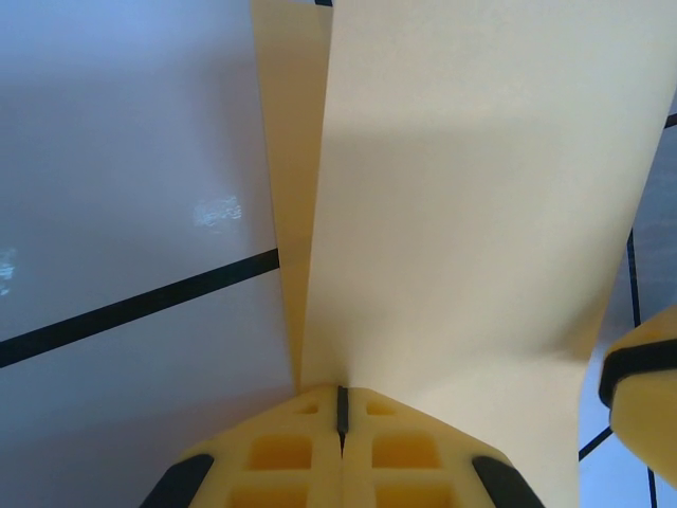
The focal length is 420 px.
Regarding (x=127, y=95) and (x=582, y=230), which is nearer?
(x=127, y=95)

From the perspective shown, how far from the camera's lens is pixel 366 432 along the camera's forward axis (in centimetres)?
7.1

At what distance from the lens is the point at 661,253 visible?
0.155 metres

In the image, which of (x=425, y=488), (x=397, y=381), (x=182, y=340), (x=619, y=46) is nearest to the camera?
(x=425, y=488)

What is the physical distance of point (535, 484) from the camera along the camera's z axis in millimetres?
130

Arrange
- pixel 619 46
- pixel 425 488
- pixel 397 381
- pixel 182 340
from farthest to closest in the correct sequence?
pixel 619 46, pixel 397 381, pixel 182 340, pixel 425 488

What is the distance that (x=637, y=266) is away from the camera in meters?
0.148

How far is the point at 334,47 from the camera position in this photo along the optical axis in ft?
0.269

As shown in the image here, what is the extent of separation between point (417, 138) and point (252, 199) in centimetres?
3.9

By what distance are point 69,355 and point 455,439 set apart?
0.216 feet

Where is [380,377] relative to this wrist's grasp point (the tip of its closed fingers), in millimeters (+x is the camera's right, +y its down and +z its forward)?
(9, -6, 4)

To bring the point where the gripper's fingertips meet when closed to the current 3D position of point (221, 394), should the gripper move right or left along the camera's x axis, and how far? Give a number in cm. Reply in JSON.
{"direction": "left", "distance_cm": 2.4}

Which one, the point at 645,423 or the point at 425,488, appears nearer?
the point at 425,488

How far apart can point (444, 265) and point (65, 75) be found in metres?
0.084

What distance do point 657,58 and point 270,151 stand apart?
5.32 inches

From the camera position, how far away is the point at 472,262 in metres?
0.105

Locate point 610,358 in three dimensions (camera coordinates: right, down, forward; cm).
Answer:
(6.9, 2.5, 10.4)

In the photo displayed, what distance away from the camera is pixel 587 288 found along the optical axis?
13.1 cm

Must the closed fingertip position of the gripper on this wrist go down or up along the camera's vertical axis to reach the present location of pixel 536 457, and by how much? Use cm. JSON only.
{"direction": "down", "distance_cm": 2.8}

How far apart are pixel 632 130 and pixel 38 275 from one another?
6.42 inches

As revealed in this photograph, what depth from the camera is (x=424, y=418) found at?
76 mm

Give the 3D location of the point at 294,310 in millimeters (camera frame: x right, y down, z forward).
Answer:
(-9, 11, 88)

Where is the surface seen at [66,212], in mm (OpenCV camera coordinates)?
(-44, -7, 68)

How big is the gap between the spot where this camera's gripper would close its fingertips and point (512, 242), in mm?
62

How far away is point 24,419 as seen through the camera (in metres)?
0.068

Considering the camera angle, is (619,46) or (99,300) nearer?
(99,300)
